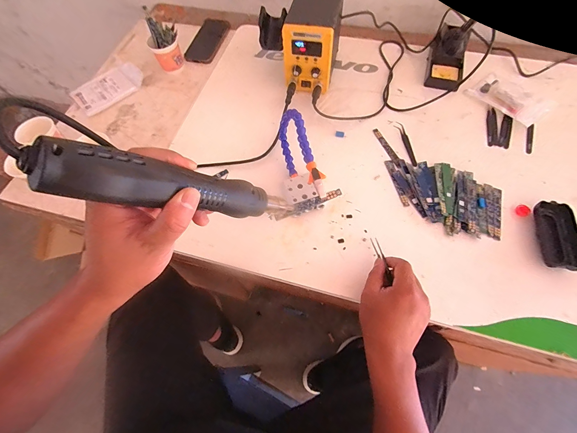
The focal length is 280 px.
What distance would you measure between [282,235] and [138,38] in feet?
2.32

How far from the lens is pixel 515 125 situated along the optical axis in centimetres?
54.4

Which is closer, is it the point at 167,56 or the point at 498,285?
the point at 498,285

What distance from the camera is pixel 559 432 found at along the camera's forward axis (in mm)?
867

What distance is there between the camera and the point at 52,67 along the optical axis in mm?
1209

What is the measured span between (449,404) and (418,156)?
873 mm

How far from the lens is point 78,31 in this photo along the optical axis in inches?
39.96

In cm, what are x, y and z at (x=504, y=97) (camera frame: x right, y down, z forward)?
(43.7, -24.1, 56.3)

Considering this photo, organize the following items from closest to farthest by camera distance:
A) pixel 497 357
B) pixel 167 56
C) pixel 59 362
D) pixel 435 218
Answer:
pixel 59 362
pixel 435 218
pixel 167 56
pixel 497 357

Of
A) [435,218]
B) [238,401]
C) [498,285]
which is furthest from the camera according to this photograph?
[238,401]

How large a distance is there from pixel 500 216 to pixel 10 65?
197.7 cm

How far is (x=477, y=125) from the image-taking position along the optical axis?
557 millimetres

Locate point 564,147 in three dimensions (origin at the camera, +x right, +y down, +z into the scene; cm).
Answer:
(51.6, -12.9, 52.0)

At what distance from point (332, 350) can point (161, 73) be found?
1.00 m

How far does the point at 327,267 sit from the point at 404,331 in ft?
0.47

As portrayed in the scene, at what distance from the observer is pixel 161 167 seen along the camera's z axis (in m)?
0.21

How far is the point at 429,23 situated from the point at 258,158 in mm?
565

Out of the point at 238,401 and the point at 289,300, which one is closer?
the point at 238,401

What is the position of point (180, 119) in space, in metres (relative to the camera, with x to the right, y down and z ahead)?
(-0.241, -0.215, 0.617)

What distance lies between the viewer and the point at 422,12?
0.68 m

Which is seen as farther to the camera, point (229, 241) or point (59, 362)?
point (229, 241)

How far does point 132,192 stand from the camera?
0.18 meters

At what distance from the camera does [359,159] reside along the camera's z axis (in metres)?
0.54
